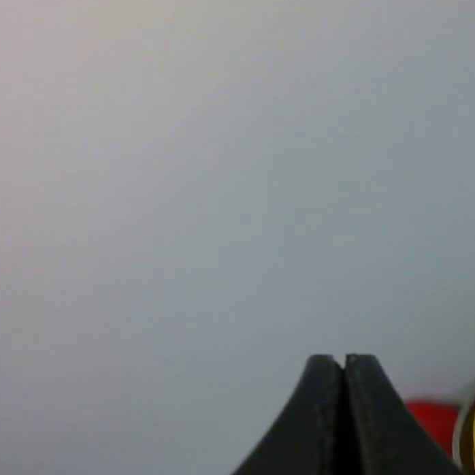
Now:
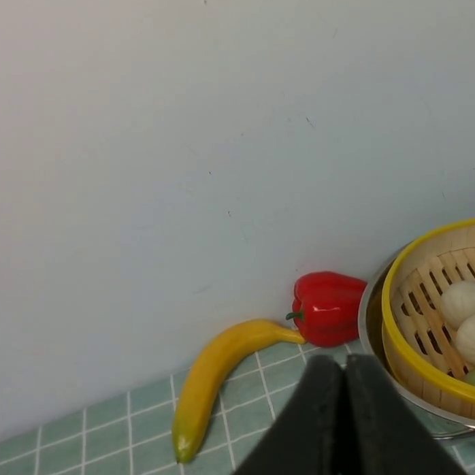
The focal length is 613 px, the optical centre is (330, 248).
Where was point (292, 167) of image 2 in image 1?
[389, 318]
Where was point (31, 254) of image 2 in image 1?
[183, 404]
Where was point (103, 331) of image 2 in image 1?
[235, 457]
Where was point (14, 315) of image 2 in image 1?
[167, 450]
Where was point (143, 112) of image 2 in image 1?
[271, 293]
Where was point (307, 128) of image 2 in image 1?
[402, 287]
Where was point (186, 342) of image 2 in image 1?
hidden
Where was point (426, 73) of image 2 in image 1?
out of view
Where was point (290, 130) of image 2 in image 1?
[388, 291]
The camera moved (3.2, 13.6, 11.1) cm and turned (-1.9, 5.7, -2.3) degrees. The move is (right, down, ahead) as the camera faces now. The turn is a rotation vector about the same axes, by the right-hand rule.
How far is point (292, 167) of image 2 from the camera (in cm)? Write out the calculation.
In image 1: (389, 318)
Lens distortion: small
Without the rotation = (389, 318) rotated by (1.9, -5.7, 2.3) degrees = (325, 298)
Shift in y = 298 - 167 = 131 px
Pixels from centre = 298 - 248 = 50 px
Depth = (focal length × move down - pixels from centre × move ahead) / shift = (613 × 13.6 - 50 × 11.1) / 131 = (8336.8 - 555) / 131 = 7781.8 / 131 = 59.4 cm
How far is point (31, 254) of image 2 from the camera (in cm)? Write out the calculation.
In image 1: (183, 404)
Lens distortion: small
Without the rotation = (183, 404) rotated by (1.9, -5.7, 2.3) degrees = (112, 379)
Shift in y = 379 - 254 = 125 px
Pixels from centre = 379 - 248 = 131 px
Depth = (focal length × move down - pixels from centre × move ahead) / shift = (613 × 13.6 - 131 × 11.1) / 125 = (8336.8 - 1454.1) / 125 = 6882.7 / 125 = 55.1 cm
